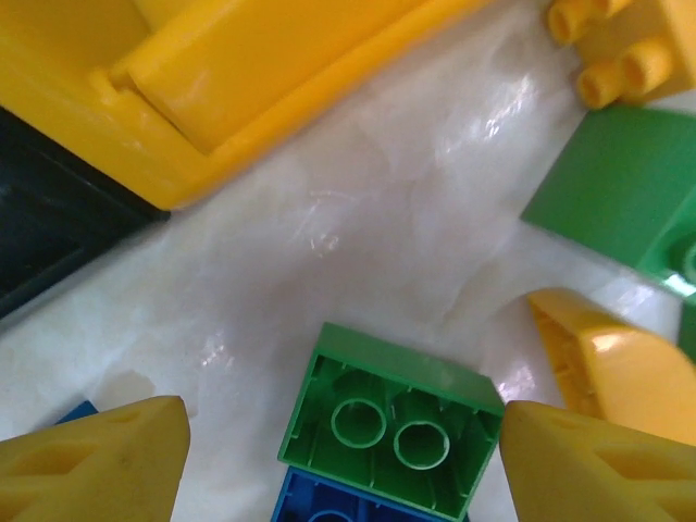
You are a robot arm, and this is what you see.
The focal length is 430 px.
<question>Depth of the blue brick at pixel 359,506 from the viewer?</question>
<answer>Maybe 4 inches.</answer>
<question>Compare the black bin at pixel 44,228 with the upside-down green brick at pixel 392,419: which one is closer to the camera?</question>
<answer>I'd say the black bin.</answer>
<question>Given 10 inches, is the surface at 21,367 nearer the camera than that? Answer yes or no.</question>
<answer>yes</answer>
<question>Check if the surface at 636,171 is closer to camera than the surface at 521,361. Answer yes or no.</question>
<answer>yes</answer>
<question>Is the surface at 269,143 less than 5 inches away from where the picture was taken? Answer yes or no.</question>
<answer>yes</answer>
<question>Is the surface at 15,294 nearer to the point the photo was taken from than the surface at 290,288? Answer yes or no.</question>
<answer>yes</answer>
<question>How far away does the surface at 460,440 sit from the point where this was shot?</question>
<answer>It's 4 inches away.</answer>
